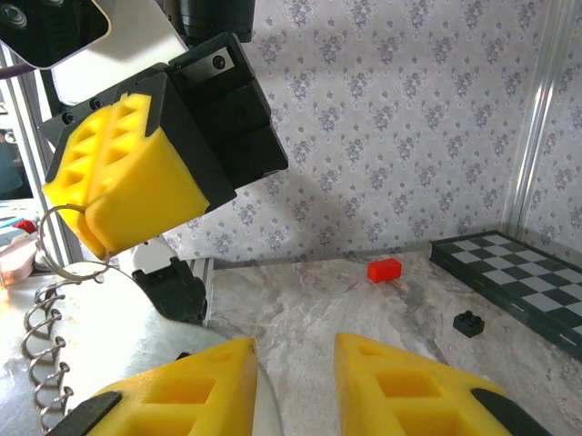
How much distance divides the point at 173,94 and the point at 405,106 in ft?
2.26

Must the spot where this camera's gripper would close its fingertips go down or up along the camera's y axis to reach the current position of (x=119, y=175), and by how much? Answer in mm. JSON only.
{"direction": "up", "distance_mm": 49}

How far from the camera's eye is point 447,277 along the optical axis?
69.2 centimetres

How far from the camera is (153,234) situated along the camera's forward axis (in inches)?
4.57

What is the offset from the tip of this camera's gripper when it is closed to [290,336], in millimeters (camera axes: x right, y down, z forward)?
(-4, 145, 449)

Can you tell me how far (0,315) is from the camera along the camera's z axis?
23.26 inches

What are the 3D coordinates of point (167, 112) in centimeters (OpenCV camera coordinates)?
(-4.5, -3.8, 12.7)

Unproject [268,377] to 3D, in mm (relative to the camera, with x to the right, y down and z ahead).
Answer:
(-31, 210, 467)

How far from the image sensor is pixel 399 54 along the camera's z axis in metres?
0.70

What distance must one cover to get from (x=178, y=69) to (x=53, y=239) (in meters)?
0.69

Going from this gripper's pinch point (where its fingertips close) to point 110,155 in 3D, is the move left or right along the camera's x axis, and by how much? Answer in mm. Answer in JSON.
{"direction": "left", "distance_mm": 63}

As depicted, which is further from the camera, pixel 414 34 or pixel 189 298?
pixel 414 34

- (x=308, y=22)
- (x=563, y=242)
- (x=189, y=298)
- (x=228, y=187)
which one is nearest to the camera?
(x=228, y=187)

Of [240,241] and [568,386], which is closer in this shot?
[568,386]

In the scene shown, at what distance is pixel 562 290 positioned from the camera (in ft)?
1.88

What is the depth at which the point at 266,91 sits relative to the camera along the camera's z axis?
681 mm

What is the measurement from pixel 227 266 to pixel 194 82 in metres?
0.67

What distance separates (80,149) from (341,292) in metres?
0.57

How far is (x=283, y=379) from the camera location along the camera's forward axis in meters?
0.47

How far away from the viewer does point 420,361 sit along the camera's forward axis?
7.5cm

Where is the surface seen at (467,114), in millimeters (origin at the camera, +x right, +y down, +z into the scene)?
(381, -225, 764)

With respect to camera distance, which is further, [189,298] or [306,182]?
[306,182]

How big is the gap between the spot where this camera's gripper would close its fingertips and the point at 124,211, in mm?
67

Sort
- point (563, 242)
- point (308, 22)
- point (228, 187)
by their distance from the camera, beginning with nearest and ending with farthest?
point (228, 187)
point (308, 22)
point (563, 242)

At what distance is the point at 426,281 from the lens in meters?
0.68

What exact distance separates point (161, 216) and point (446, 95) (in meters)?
0.77

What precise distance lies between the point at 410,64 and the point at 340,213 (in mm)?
337
